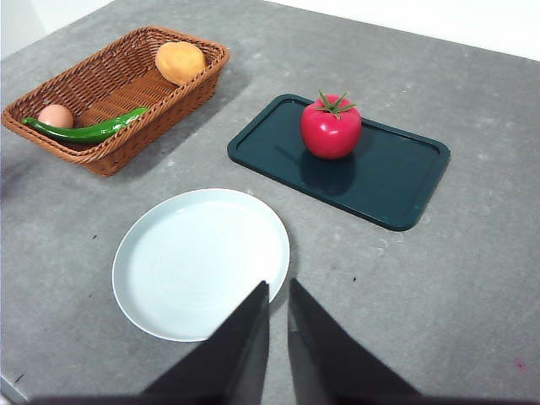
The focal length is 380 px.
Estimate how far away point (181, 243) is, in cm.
42.8
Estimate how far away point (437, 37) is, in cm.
69.7
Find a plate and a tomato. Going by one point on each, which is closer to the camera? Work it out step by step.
Plate: at (201, 262), depth ≈ 41.1 cm
Tomato: at (331, 128), depth ≈ 45.5 cm
Comparison: 41.1 < 45.5
Closer: plate
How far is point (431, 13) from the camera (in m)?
0.682
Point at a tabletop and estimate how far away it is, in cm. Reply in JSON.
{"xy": [456, 279], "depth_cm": 39.0}
